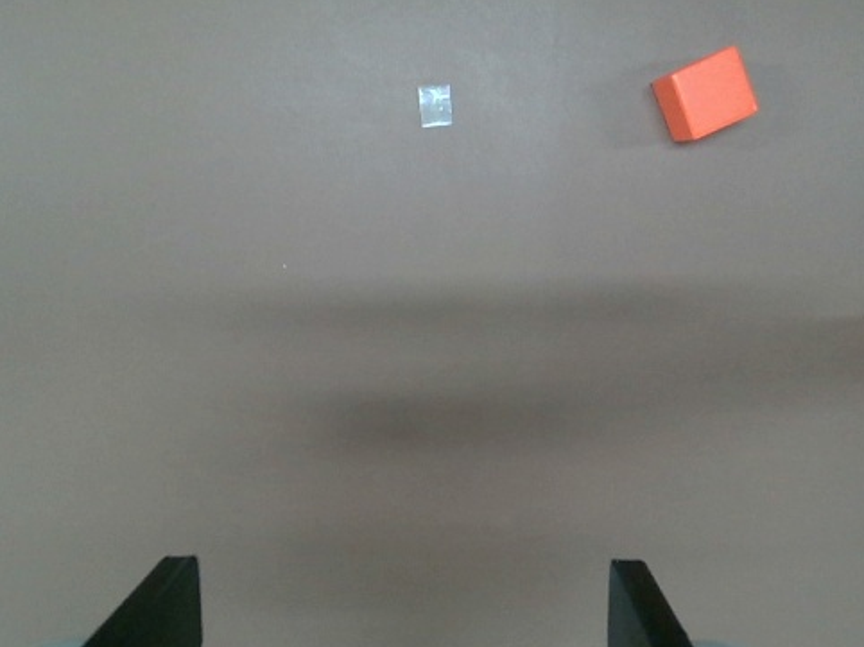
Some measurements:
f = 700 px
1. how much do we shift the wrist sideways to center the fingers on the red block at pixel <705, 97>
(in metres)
right by 0.189
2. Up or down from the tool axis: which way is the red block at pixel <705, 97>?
up
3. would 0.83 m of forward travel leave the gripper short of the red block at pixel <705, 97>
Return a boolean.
false
